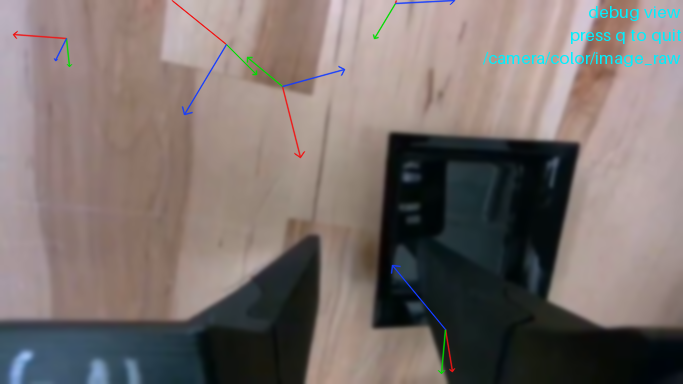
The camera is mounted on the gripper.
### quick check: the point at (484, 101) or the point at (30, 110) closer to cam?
The point at (30, 110) sits closer.

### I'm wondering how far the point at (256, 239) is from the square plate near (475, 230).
My estimate is 2.8 in.

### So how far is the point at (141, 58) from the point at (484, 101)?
Somewhere around 4.2 in.

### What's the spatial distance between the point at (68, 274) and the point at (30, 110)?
It comes to 1.9 in.

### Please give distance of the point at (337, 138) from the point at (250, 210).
That's roughly 1.4 in.

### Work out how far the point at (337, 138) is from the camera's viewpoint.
The depth is 4.3 in.

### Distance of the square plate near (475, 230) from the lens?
4.4 in from the camera.

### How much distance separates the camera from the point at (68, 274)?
Its depth is about 4.1 in.

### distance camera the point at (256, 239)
4.4 in, roughly.

